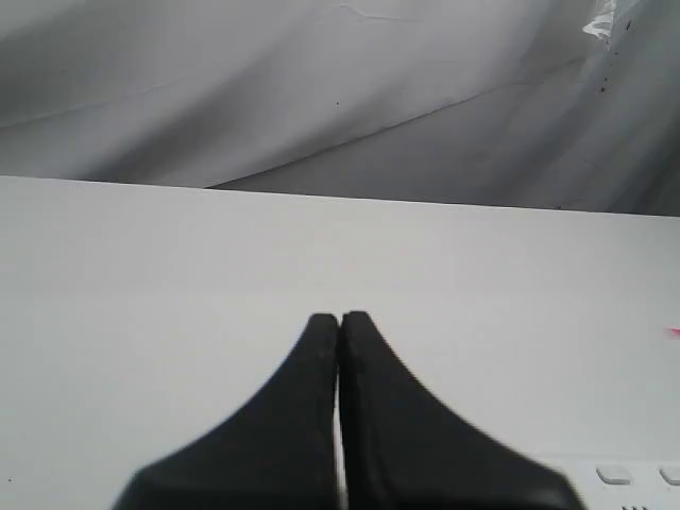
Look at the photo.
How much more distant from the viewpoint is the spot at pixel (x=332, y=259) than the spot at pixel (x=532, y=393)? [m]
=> ~0.152 m
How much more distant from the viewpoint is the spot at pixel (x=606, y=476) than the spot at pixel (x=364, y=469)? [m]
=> ~0.226 m
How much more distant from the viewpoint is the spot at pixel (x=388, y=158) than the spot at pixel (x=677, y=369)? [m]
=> ~0.508 m
